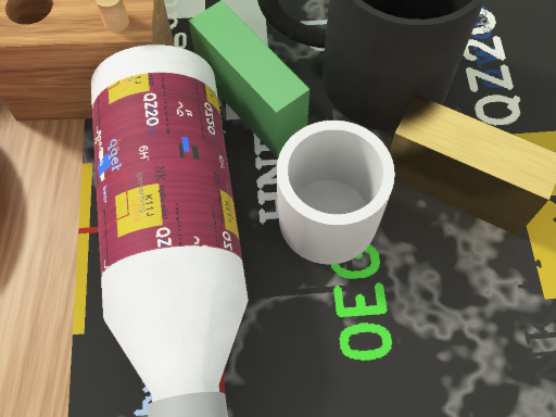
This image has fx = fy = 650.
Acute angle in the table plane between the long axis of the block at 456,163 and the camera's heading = 61°
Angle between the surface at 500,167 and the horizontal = 0°
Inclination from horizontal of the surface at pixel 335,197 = 0°
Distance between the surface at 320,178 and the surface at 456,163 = 7 centimeters
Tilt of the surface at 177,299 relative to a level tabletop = 28°
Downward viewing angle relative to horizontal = 66°
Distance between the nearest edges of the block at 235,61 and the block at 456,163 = 4 centimeters
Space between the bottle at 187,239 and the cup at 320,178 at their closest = 2 centimeters
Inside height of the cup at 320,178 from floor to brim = 5 centimeters
